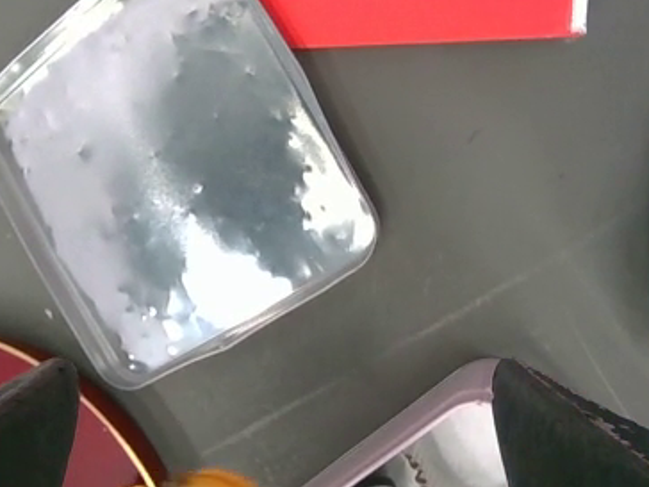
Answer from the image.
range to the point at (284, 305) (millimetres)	356
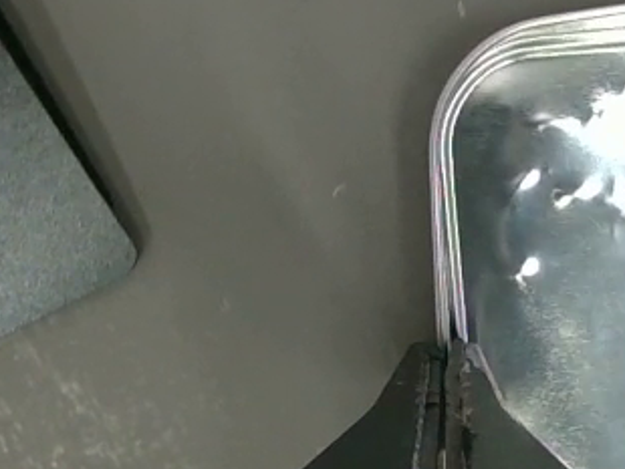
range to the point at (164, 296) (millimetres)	147
